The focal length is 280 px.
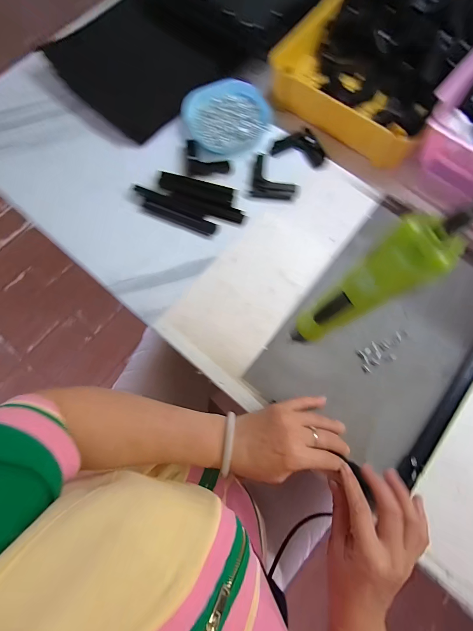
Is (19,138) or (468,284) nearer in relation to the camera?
(468,284)

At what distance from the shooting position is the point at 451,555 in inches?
13.30

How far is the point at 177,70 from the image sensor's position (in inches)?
18.26

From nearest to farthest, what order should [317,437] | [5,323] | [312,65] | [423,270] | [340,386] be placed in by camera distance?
[423,270]
[317,437]
[340,386]
[312,65]
[5,323]

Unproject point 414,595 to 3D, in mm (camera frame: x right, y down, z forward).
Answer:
(715, 1127, 1132)

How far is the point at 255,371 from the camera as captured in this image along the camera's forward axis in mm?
390

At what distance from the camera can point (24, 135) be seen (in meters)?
0.470

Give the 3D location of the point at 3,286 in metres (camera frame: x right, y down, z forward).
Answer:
(-0.995, -0.124, 1.201)

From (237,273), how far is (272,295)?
0.200ft

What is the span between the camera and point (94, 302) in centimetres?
118.0

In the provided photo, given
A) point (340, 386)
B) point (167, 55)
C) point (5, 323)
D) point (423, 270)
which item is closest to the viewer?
point (423, 270)

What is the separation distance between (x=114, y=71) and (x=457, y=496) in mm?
813

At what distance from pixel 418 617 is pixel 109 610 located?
5.205 ft

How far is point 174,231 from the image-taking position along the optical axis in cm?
43.8

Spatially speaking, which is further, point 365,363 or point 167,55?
point 167,55

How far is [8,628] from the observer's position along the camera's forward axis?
0.138 m

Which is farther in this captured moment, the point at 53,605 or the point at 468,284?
the point at 468,284

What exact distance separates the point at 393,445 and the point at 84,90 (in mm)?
748

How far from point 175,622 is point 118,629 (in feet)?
0.135

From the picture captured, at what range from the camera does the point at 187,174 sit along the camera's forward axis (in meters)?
0.460

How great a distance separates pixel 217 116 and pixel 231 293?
1.037ft

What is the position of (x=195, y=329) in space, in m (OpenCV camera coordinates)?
(-0.058, 0.020, 0.401)

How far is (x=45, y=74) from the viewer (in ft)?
1.675
